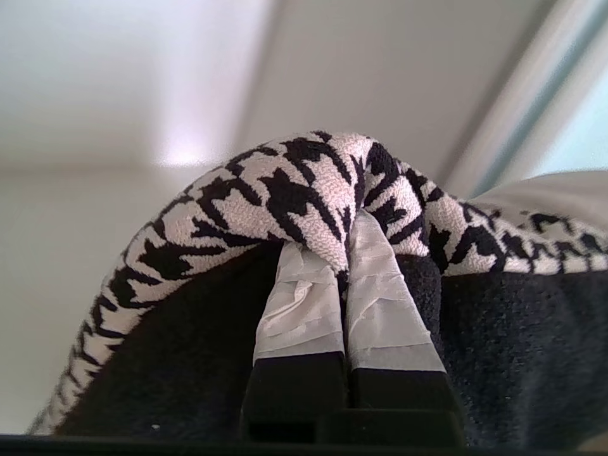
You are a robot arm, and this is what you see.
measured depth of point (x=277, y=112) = 88.9 cm
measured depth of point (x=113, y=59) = 63.5 cm
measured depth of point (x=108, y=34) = 61.1 cm
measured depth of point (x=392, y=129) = 67.8 cm
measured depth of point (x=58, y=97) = 61.7 cm
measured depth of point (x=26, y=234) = 57.1 cm
